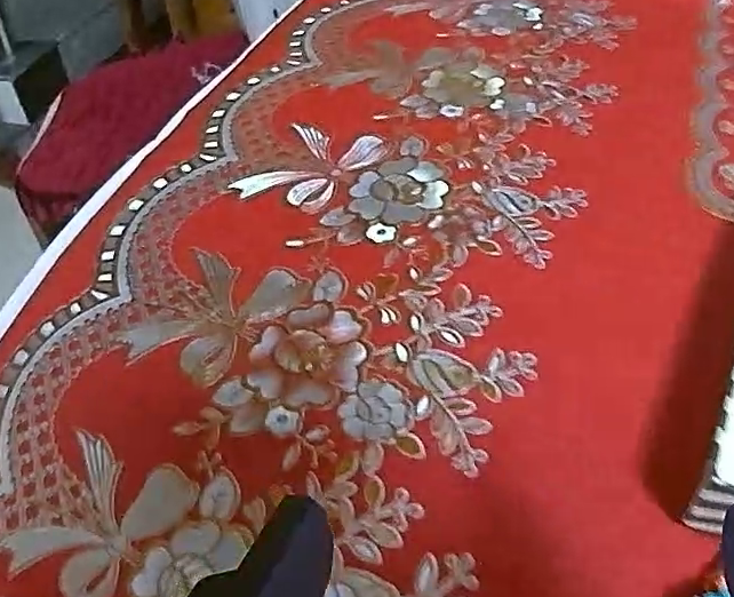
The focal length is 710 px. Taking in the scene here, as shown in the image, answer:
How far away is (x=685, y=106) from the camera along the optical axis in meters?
0.373

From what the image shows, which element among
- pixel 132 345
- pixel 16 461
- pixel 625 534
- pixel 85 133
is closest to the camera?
pixel 625 534

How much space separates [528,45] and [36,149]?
90.2cm

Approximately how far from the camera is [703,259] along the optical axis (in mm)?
293

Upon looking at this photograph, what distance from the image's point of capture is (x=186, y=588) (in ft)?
0.741

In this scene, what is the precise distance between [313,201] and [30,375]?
6.36 inches

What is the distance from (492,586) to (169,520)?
0.118 metres

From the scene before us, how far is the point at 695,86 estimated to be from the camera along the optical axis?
387 mm

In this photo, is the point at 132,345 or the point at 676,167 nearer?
the point at 132,345

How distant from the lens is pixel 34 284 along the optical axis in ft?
1.122

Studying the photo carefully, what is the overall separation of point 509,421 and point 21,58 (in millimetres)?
2234

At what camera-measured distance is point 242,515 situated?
24.2cm

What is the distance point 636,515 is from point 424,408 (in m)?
0.087

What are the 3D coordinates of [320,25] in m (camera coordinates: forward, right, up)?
(0.480, -0.040, 0.194)

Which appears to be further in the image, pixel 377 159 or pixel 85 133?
pixel 85 133

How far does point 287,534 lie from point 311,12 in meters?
0.469

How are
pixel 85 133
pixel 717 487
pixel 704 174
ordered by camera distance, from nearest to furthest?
pixel 717 487, pixel 704 174, pixel 85 133

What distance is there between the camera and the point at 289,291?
12.22 inches

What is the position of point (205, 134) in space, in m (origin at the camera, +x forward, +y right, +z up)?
(0.404, -0.099, 0.096)

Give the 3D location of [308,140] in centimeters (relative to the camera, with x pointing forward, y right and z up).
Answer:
(38.6, -3.5, 8.7)

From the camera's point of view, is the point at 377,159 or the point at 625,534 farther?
the point at 377,159

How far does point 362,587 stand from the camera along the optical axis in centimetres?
21.8

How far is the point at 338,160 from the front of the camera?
0.368 m
